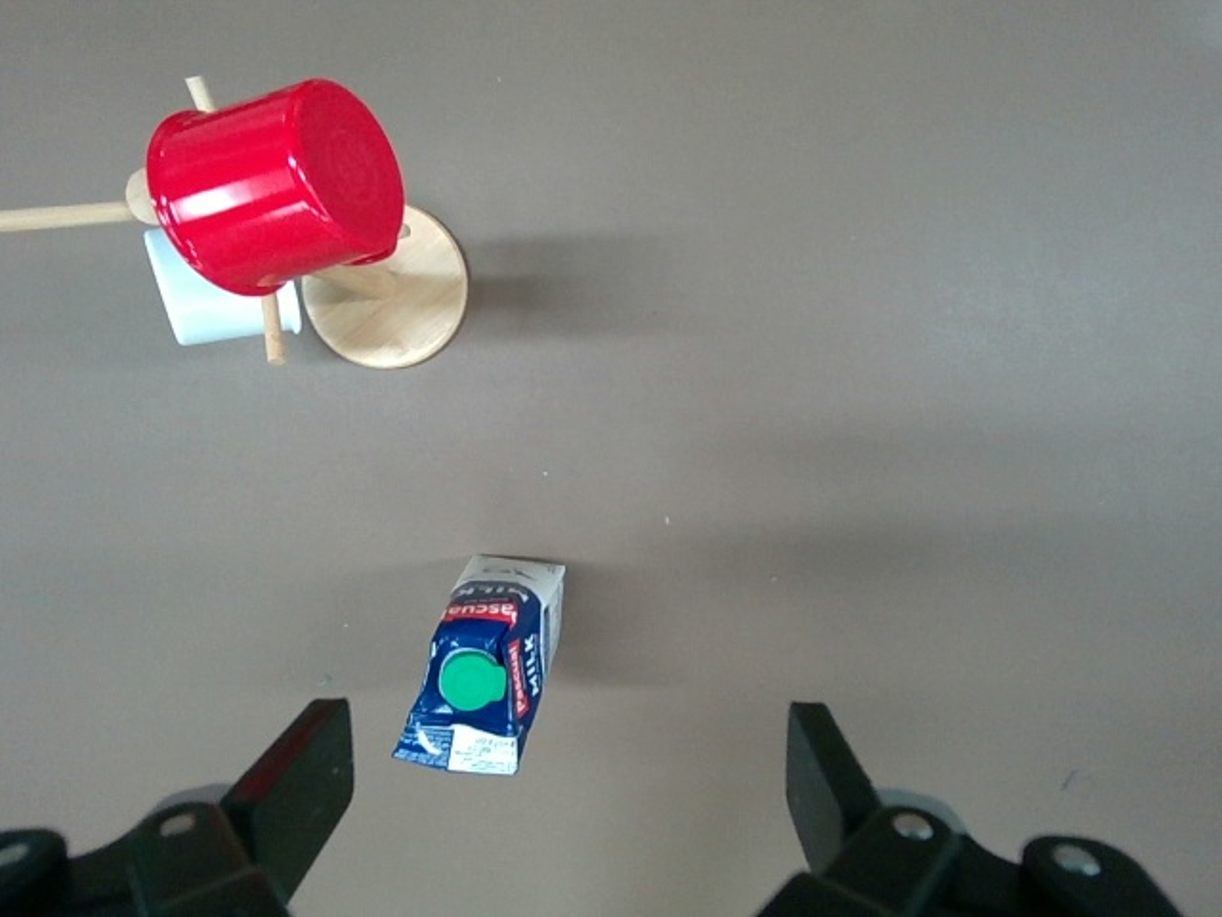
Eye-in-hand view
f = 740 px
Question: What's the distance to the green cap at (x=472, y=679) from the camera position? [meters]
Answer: 0.406 m

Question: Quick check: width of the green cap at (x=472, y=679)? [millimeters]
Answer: 36 mm

